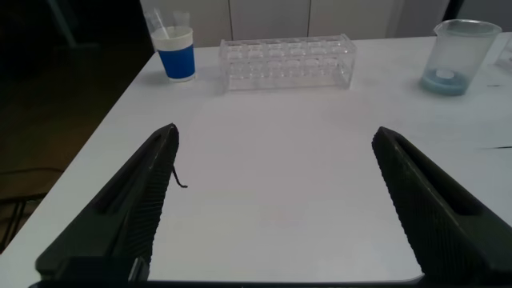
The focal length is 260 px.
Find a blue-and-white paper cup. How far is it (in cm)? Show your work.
Pixel: (173, 43)
Edges: (171, 26), (175, 80)
Apparent size = sqrt((175 - 171)^2 + (80 - 26)^2) = 54 px
Physical size ≈ 10.5 cm
Depth = focal length * physical size / apparent size = 260 * 10.5 / 54 = 50.6 cm
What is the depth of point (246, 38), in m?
1.349
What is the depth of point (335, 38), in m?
0.479
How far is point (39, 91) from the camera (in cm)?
224.2
